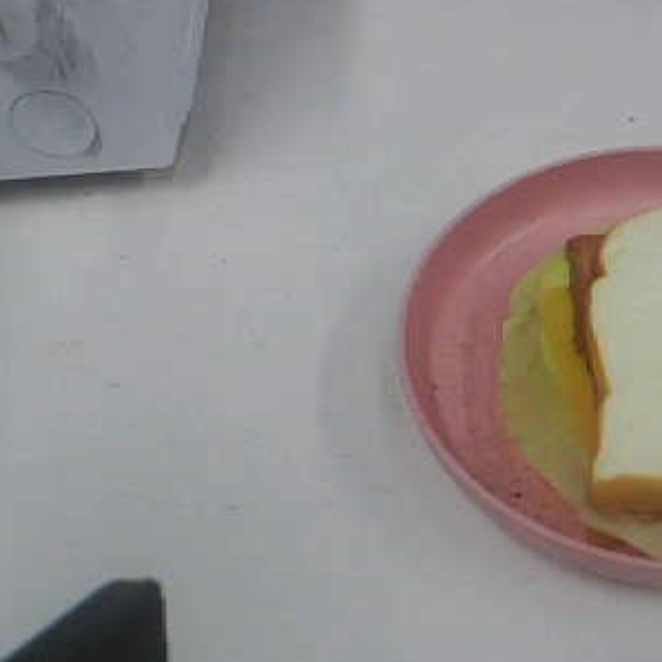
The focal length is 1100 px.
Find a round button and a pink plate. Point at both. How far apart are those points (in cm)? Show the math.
Round button: at (52, 122), depth ≈ 48.8 cm
Pink plate: at (454, 311), depth ≈ 46.0 cm
Gap across the image ≈ 19.6 cm
Depth gap = 48.8 − 46.0 = 2.8 cm
Distance = √(gap across the image² + depth gap²) = √(19.6² + 2.8²) = 19.8 cm
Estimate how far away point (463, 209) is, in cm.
51.4
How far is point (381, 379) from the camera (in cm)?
45.2
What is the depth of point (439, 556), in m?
0.40
